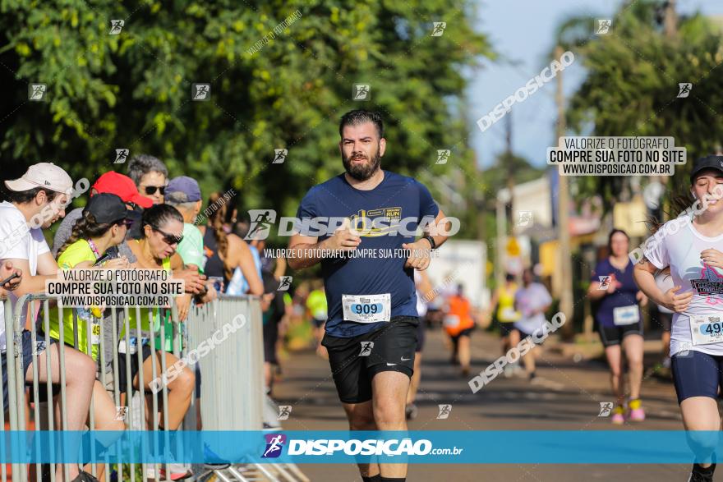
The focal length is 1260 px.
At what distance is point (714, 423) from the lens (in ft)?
21.6

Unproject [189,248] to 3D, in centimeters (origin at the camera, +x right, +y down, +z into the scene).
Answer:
(-116, 5, 845)

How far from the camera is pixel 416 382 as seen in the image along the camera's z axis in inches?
563

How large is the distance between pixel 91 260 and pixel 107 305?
38 centimetres

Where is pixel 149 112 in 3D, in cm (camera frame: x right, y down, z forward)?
(-228, -138, 1358)

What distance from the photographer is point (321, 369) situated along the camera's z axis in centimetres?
2403

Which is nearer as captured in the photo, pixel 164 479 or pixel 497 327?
pixel 164 479

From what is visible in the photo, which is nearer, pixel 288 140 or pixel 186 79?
pixel 186 79

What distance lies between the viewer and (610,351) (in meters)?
12.9

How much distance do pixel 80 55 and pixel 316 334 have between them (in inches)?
867

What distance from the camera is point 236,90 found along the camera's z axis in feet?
49.9

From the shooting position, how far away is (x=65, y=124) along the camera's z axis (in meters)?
13.0

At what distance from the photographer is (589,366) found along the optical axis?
74.8 feet

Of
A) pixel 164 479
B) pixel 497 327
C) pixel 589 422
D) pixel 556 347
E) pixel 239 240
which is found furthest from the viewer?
pixel 497 327

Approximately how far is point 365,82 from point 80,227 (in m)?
13.8

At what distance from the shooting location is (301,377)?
21.6 metres

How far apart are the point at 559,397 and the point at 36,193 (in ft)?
33.9

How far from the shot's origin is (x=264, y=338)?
47.4 ft

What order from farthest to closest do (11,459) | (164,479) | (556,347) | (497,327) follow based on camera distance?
(497,327), (556,347), (164,479), (11,459)

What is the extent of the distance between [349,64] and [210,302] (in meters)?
7.76

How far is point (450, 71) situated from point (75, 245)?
56.5ft

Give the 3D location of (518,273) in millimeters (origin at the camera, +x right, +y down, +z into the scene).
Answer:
(5804, 1212, 46375)

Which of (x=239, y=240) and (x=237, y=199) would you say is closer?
(x=239, y=240)
